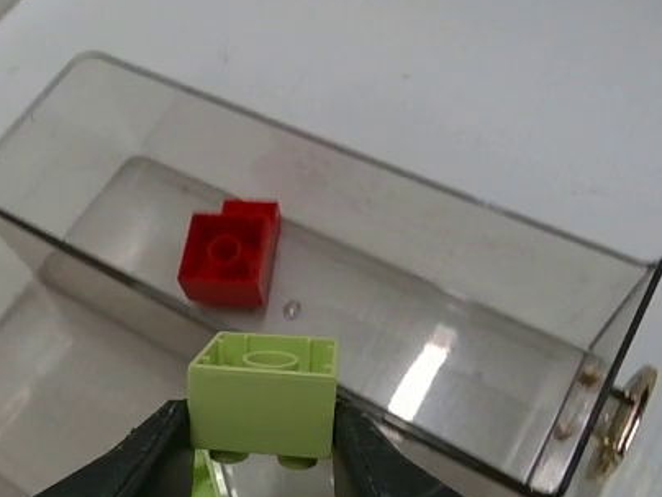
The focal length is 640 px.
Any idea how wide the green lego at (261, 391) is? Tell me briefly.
Around 30 mm across.

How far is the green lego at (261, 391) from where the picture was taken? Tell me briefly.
Around 133 mm.

